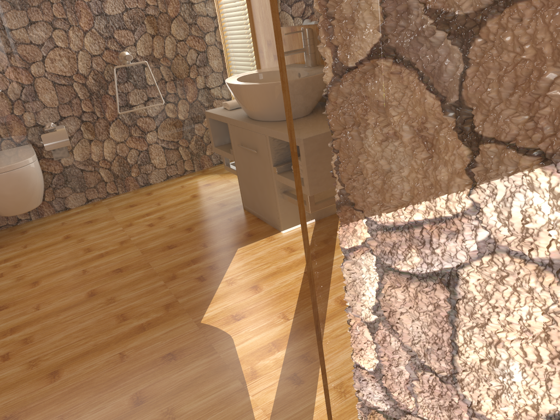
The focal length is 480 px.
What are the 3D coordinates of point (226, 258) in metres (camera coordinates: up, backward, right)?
(-0.24, -2.40, -0.26)

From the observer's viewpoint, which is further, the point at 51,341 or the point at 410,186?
the point at 51,341

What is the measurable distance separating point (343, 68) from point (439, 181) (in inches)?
5.9

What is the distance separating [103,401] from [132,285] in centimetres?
75

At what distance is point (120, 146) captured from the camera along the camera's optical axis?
3.44m

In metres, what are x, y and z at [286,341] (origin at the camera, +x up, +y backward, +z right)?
(-0.47, -1.75, 0.02)

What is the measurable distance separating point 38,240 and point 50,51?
47.0 inches

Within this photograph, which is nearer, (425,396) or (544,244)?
(544,244)

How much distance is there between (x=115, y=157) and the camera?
3445 mm

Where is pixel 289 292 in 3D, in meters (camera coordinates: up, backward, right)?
(-0.35, -2.03, 0.04)

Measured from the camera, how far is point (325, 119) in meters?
0.53

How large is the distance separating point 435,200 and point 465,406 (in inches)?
8.4

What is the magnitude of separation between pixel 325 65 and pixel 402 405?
400 mm

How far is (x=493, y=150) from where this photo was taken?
0.35 meters

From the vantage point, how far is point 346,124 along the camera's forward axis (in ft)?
1.63

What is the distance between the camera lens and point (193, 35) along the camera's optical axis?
3.49 m

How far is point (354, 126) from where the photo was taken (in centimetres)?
49

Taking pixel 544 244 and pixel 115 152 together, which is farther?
pixel 115 152

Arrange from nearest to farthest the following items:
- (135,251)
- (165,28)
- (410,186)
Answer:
(410,186) < (135,251) < (165,28)

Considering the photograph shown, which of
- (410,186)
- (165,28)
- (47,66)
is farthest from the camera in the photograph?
(165,28)

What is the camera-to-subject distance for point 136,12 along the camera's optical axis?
10.7ft

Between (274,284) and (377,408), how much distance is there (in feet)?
4.88

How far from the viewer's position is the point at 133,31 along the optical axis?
3276mm
